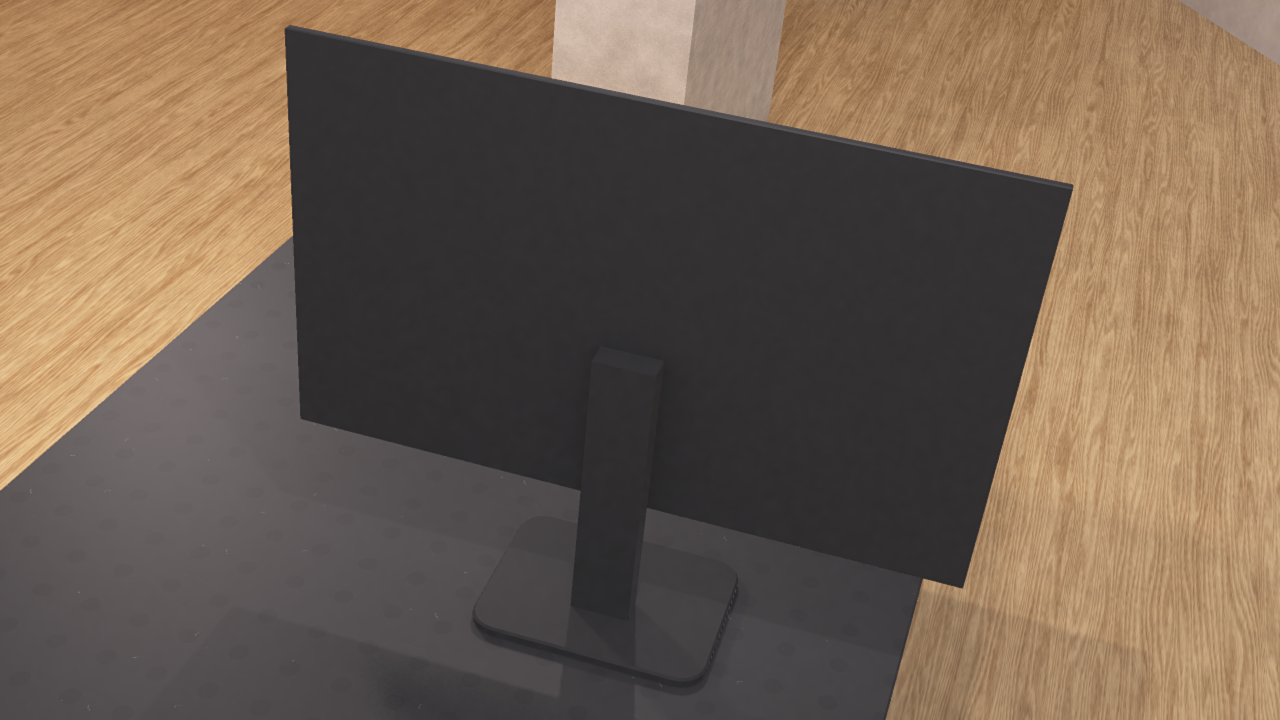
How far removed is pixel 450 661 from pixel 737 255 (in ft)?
1.471

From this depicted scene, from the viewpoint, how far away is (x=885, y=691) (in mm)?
1355

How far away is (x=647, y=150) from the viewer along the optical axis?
1.164 m

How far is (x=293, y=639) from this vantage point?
1343 mm

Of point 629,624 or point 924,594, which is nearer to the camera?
point 629,624

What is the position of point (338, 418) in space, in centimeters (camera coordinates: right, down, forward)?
(-27.6, 5.4, 139.5)

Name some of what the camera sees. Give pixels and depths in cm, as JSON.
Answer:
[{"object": "monitor", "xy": [656, 328], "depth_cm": 124.6}]

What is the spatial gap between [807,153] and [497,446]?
1.349ft

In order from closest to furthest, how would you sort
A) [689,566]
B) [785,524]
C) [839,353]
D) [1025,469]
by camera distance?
[839,353]
[785,524]
[689,566]
[1025,469]

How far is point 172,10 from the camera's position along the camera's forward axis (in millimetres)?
4152

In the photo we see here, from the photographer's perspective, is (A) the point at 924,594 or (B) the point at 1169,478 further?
(B) the point at 1169,478

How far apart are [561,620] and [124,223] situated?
83.51 inches

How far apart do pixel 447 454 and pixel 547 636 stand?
0.613 feet

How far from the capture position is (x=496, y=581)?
1.415 m

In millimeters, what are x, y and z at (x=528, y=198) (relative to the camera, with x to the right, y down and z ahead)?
(-89, -129, 1217)

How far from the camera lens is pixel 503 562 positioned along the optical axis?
4.716 ft

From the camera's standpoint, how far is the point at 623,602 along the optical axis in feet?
4.514

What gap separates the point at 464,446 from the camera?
4.492ft
